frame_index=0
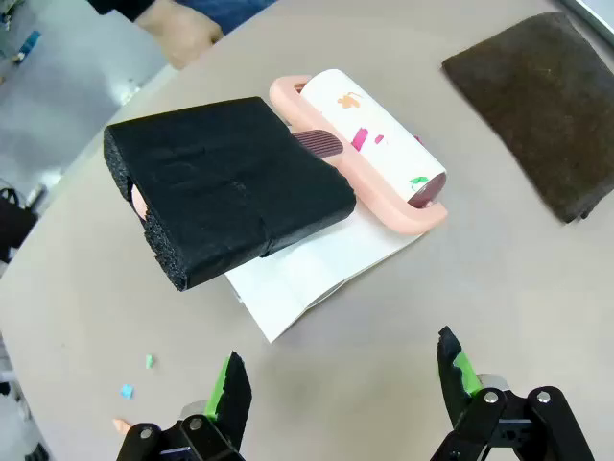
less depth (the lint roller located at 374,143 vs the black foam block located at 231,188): The black foam block.
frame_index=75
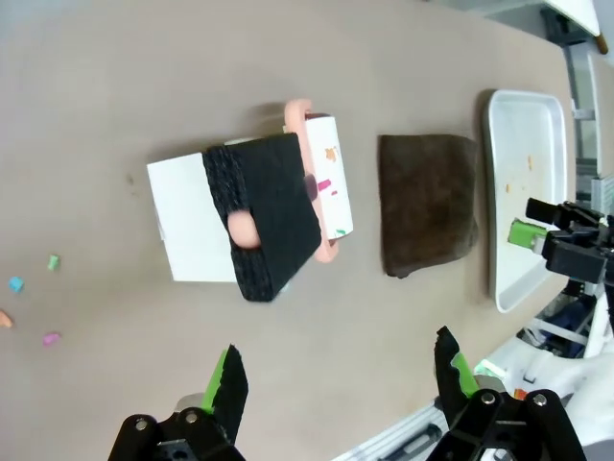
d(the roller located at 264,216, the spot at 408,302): 32.2 centimeters.
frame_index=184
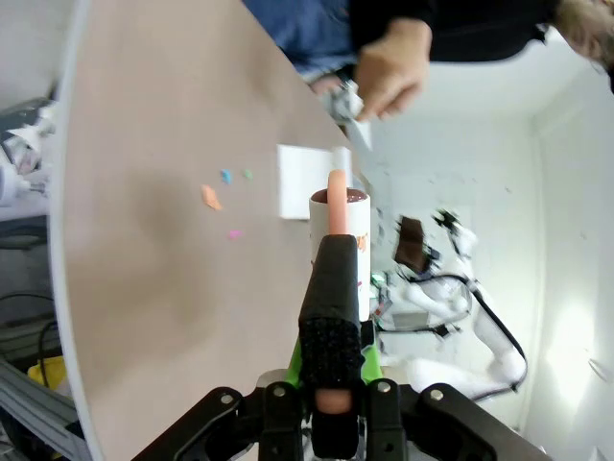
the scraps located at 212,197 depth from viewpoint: 31.6 centimeters.
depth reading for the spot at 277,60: 48.5 centimeters.
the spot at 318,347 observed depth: 10.0 centimeters.
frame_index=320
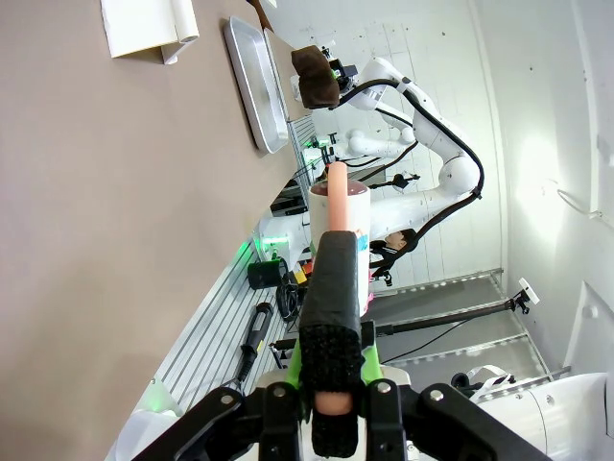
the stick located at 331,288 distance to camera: 12.4 centimeters.
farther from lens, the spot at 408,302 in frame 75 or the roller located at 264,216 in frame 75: The spot at 408,302 in frame 75.
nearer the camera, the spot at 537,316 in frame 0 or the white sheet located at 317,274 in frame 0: The white sheet located at 317,274 in frame 0.
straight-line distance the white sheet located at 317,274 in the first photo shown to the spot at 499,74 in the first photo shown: 23.5 centimeters.
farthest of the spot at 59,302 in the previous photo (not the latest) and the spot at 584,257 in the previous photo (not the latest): The spot at 584,257 in the previous photo (not the latest).
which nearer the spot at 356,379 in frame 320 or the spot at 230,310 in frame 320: The spot at 356,379 in frame 320.
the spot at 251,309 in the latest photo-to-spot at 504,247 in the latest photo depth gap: 303.2 centimeters.
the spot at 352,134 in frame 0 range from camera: 19.9 centimeters.
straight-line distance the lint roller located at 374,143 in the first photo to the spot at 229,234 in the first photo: 11.4 centimeters.
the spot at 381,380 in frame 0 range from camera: 22.5 centimeters.
